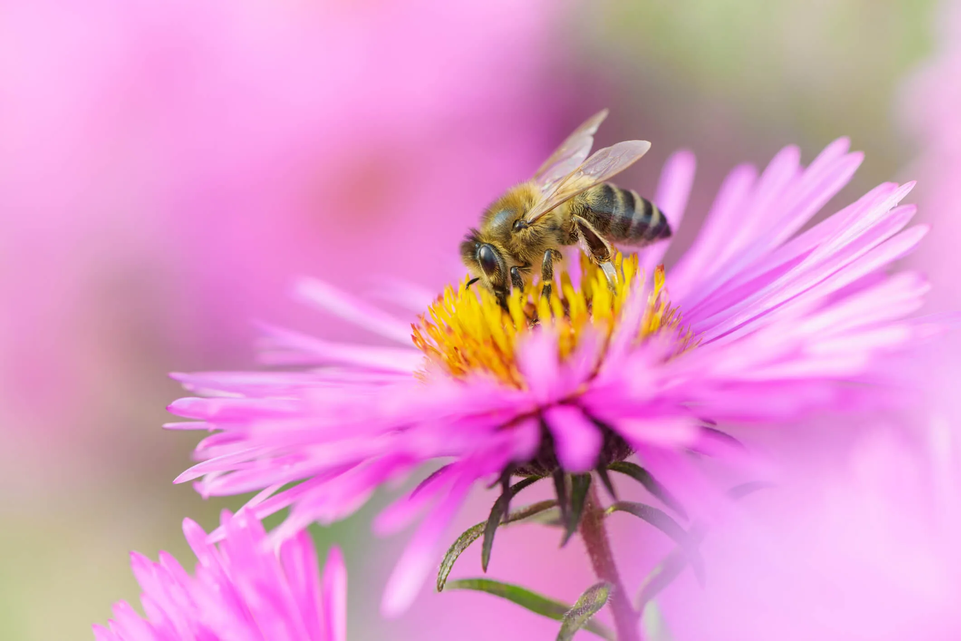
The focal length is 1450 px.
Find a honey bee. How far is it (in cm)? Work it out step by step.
Pixel: (562, 215)
Edges: (470, 269), (649, 148)
Apparent size = √((649 - 470)² + (269 - 148)²) = 216 px
Actual size ≈ 1.4 cm
Depth = focal length · actual size / apparent size = 1450 · 1.4 / 216 = 9.4 cm
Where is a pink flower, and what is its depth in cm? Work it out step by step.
Pixel: (580, 364)
Edges: (181, 479), (925, 231)
Apparent size = √((925 - 181)² + (479 - 231)²) = 784 px
Actual size ≈ 4.0 cm
Depth = focal length · actual size / apparent size = 1450 · 4.0 / 784 = 7.4 cm
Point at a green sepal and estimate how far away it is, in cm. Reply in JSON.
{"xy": [479, 531], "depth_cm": 7.3}
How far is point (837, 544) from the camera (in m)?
0.08
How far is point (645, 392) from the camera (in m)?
0.07
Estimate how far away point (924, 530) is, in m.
0.07
